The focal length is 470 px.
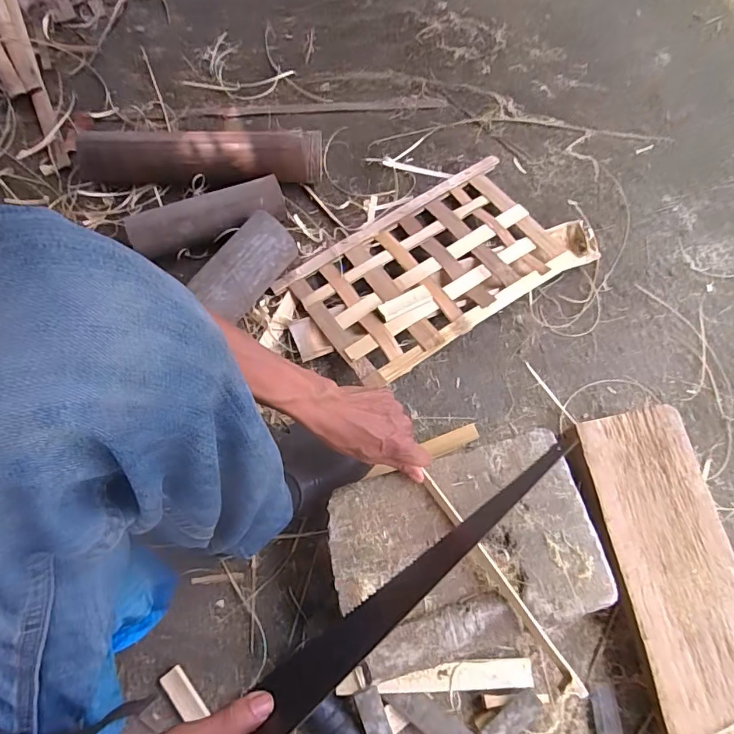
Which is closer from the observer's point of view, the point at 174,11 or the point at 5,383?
the point at 5,383

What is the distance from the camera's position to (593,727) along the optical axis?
52.6cm

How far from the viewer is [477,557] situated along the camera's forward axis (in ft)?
1.638

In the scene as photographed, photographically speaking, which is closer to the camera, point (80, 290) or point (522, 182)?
point (80, 290)

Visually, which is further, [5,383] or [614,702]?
[614,702]

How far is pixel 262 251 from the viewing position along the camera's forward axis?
24.22 inches

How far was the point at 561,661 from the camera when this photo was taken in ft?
1.473

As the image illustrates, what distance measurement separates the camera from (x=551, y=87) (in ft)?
2.670

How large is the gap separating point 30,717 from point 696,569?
25.01 inches

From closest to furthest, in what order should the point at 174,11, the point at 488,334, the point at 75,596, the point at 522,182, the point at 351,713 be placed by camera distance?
the point at 75,596 < the point at 351,713 < the point at 488,334 < the point at 522,182 < the point at 174,11

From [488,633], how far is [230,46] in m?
0.948

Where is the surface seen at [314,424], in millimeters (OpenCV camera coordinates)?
(-51, 56, 444)

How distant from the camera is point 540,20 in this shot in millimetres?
844

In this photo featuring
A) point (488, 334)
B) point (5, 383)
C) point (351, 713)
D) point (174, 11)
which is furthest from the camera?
point (174, 11)

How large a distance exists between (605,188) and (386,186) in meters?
0.342

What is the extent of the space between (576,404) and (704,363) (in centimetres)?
19.4

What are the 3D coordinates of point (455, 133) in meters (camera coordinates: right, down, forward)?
(0.142, -0.379, 0.781)

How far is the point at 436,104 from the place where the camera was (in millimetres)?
796

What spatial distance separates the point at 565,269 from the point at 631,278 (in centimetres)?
11.7

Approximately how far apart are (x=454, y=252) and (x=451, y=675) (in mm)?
544

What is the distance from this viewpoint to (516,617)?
47.8 cm

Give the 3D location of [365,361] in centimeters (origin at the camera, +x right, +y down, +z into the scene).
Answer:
(-0.2, -0.6, 61.3)

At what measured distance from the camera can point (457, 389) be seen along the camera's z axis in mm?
650
